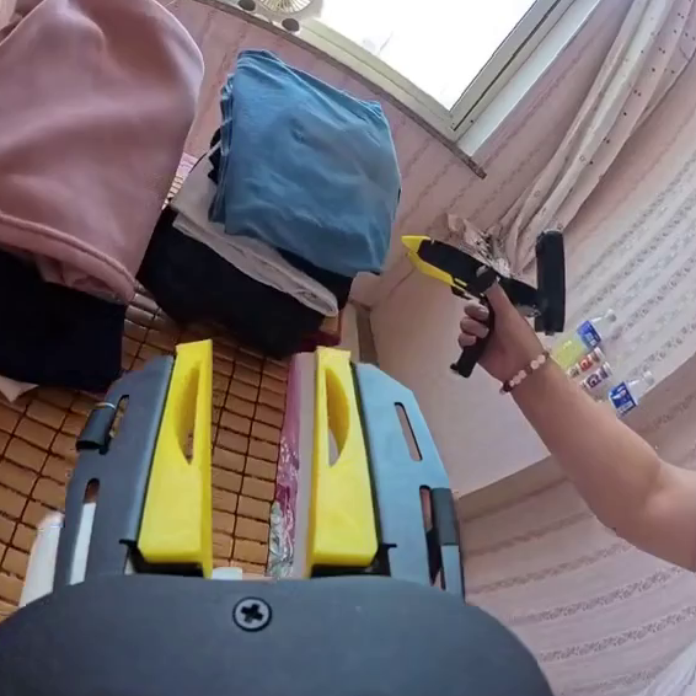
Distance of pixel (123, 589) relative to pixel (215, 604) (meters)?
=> Roughly 0.016 m.
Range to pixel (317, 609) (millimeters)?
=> Roughly 47 mm.
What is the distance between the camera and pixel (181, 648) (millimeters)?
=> Roughly 36 mm.
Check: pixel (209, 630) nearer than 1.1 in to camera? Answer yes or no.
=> No.
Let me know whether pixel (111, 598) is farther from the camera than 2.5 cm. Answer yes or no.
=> Yes.
